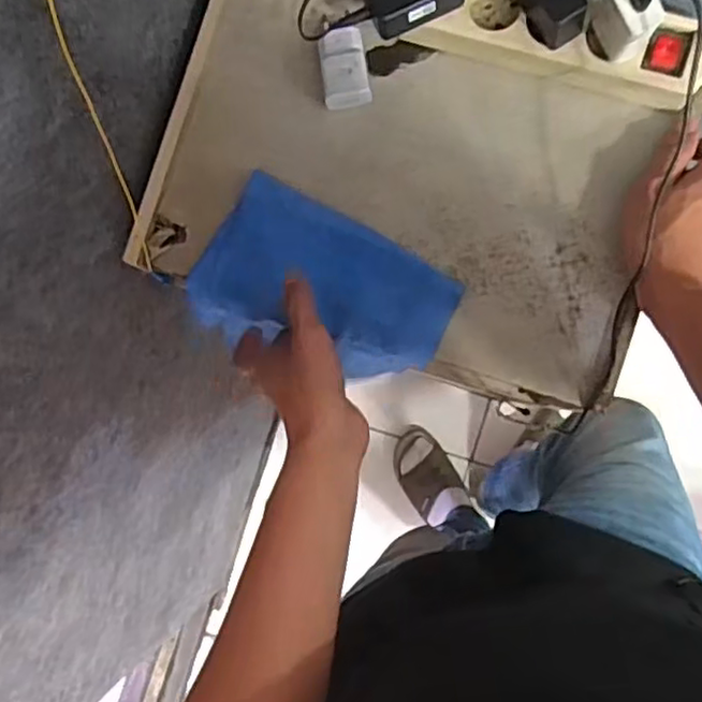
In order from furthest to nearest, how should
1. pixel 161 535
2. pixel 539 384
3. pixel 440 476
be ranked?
pixel 440 476 → pixel 161 535 → pixel 539 384

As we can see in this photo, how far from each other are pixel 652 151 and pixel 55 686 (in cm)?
76.2

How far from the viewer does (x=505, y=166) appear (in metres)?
0.550

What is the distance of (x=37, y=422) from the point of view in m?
0.552

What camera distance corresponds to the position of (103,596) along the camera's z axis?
0.811 meters

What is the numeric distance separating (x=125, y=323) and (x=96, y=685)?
1.622ft

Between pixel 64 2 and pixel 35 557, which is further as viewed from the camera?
pixel 35 557

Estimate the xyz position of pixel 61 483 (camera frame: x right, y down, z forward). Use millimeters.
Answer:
(-253, 116, 623)

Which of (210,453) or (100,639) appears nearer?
(100,639)

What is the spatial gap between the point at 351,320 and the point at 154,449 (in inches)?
14.92

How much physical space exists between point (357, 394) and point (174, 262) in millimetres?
855

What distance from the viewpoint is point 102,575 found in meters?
0.789

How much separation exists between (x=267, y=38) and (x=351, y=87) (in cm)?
8.9

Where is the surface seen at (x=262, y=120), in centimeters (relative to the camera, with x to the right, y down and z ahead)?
(-7.1, -18.5, 57.2)

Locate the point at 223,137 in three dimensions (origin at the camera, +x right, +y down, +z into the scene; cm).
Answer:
(-10.2, -17.2, 57.3)

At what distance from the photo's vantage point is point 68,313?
54.5cm

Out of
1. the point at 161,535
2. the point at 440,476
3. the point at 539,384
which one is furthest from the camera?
the point at 440,476

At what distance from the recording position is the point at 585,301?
542mm

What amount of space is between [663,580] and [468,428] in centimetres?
85.4

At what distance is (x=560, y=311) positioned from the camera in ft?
1.786

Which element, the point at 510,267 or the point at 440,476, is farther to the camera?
the point at 440,476

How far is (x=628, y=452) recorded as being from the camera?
0.769m

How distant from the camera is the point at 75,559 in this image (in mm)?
703
